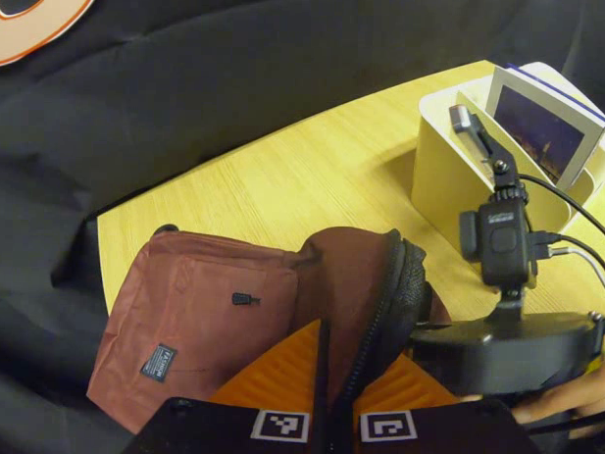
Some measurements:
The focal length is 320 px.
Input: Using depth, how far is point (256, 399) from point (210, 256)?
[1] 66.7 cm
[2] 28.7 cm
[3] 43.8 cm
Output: 2
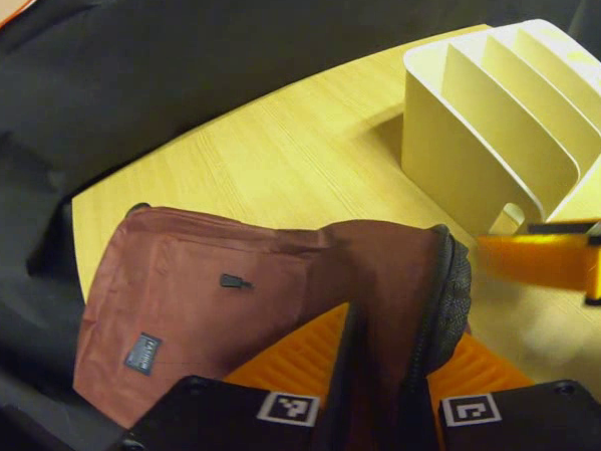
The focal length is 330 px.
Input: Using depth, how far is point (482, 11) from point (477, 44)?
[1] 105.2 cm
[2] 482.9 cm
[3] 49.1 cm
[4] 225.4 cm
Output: 3
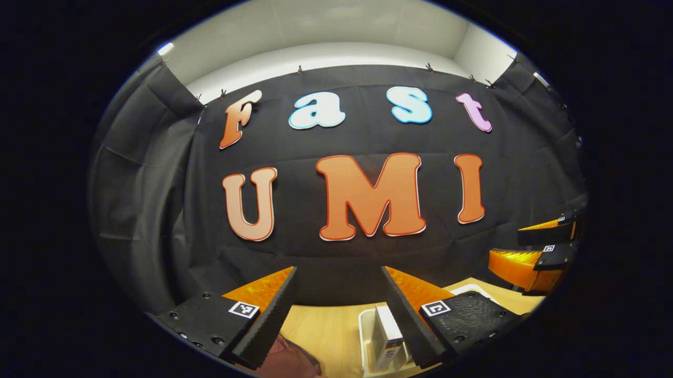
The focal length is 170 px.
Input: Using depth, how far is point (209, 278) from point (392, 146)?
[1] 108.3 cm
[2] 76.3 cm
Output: 1
